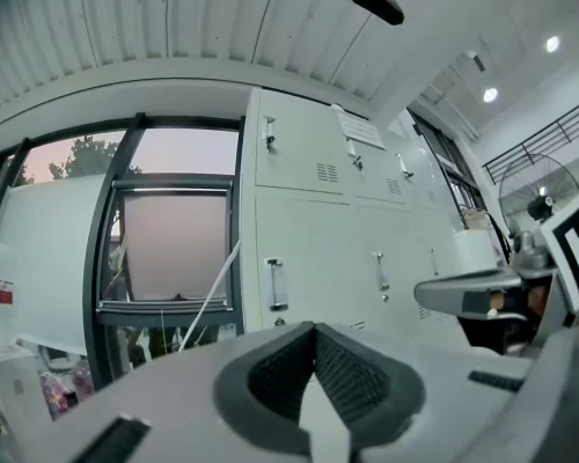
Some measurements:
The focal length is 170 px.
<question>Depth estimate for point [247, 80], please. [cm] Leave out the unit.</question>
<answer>115.3</answer>
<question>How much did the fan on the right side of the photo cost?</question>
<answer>The price of the fan cannot be determined from the photo.</answer>
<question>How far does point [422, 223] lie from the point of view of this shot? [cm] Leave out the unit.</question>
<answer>55.9</answer>
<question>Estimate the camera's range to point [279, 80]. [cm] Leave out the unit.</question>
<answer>120.2</answer>
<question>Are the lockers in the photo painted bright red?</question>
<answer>No, the lockers are a pale greenish white.</answer>
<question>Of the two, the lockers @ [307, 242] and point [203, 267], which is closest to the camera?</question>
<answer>lockers @ [307, 242]</answer>
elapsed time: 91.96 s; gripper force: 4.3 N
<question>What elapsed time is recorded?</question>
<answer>91.96 s</answer>
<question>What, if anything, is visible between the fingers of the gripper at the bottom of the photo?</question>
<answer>A pale, narrow object is visible between the fingers, although it is unclear whether they are gripping it.</answer>
